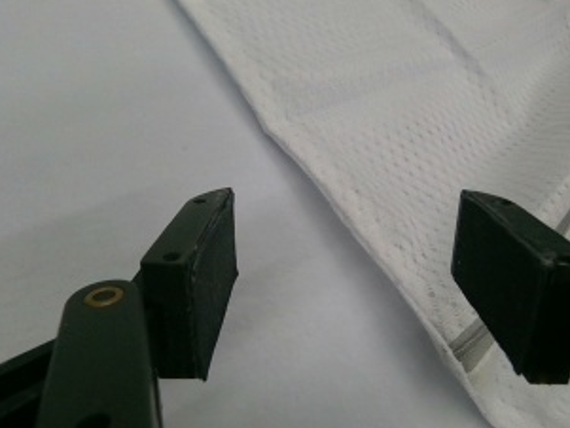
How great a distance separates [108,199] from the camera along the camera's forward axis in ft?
0.467

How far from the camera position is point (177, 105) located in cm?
16.6

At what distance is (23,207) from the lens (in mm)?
134

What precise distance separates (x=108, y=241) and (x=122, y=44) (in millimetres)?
87

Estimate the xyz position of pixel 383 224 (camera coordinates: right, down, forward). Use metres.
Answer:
(0.041, 0.004, 0.169)

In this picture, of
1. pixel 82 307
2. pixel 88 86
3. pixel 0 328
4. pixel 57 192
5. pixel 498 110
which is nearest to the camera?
pixel 82 307

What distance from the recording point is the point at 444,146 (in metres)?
0.194

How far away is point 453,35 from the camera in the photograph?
23.8 cm

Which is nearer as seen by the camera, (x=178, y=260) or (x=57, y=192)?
(x=178, y=260)

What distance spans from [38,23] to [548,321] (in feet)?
0.643

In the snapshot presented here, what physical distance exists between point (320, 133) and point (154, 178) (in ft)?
0.236

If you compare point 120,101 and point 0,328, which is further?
point 120,101

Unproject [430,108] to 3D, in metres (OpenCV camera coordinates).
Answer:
(0.073, -0.053, 0.202)

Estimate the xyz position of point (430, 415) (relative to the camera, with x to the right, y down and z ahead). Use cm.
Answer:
(5.1, 7.0, 13.9)

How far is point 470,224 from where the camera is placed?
9.7cm

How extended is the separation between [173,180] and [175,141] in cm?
1.7

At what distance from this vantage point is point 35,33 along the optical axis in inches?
6.42

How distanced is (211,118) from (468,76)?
0.488ft

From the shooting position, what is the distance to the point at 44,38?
0.163 meters

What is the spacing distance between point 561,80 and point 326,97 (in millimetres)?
168

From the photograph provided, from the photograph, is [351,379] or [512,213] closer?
[512,213]

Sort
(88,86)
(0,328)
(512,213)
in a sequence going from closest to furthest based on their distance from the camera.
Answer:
1. (512,213)
2. (0,328)
3. (88,86)

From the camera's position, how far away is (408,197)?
177mm
